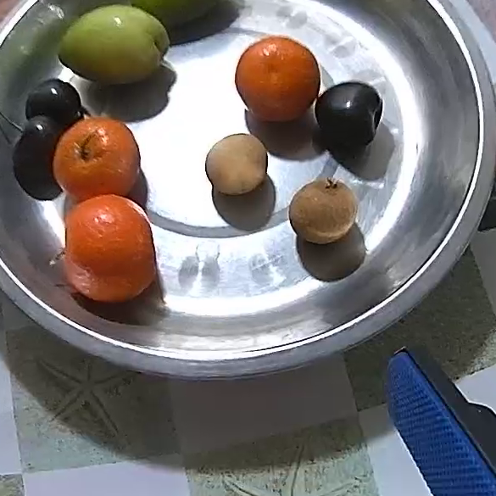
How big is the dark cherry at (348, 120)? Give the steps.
Physical span: about 2.9 cm
Edge pixels: (348, 81), (348, 150)
Span in pixels = 150 - 81 = 69 px
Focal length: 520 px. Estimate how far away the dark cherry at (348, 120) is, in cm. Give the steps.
Depth = focal length * physical span / span in pixels = 520 * 2.9 / 69 = 21.9 cm
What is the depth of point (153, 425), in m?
0.186
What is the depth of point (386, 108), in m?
0.225
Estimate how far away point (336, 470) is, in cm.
16.7
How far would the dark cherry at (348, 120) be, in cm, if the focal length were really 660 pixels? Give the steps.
Depth = focal length * physical span / span in pixels = 660 * 2.9 / 69 = 27.7 cm
